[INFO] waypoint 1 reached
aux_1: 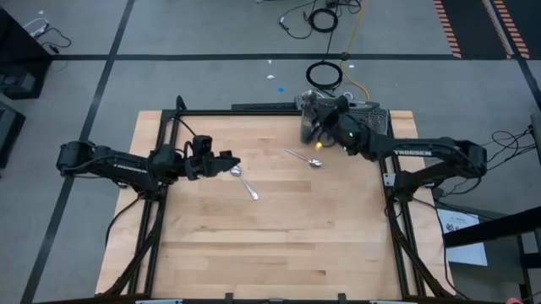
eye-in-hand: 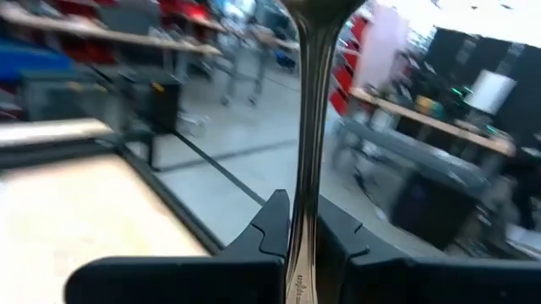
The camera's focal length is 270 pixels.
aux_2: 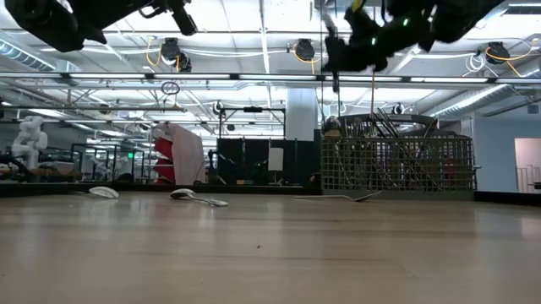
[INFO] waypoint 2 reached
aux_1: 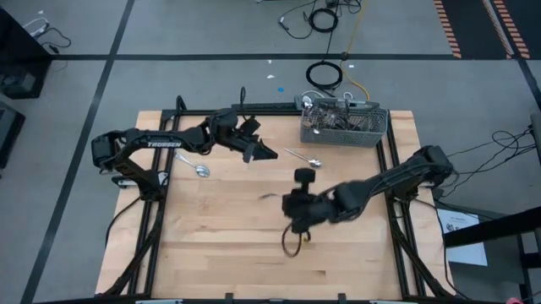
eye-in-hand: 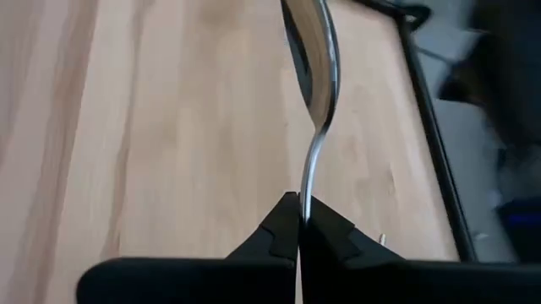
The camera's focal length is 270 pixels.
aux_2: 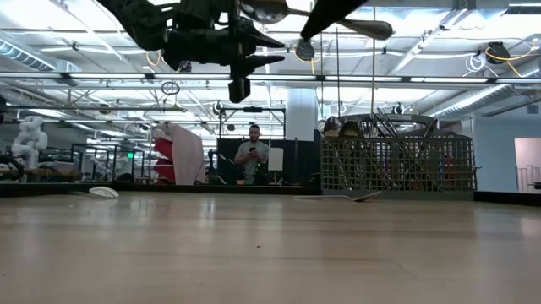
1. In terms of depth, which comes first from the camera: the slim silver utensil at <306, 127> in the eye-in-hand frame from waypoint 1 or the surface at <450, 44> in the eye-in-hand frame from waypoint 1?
the slim silver utensil at <306, 127> in the eye-in-hand frame from waypoint 1
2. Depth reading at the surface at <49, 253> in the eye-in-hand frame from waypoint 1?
35 cm
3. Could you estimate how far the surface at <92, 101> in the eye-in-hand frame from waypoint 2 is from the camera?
27 cm
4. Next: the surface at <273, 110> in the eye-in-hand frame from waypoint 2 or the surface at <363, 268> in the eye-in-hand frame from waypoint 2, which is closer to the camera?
the surface at <363, 268> in the eye-in-hand frame from waypoint 2
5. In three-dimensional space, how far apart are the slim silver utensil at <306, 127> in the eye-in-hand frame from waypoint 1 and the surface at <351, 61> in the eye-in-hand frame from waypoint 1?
355 cm
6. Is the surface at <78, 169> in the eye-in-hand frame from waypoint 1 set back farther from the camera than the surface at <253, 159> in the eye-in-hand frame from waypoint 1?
no
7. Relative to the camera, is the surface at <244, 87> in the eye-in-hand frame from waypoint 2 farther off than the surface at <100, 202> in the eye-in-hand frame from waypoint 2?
yes
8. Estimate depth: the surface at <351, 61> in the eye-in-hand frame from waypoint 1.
330 cm
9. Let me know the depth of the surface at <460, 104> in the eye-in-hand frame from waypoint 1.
219 cm
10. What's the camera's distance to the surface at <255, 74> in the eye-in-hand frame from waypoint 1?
416 cm
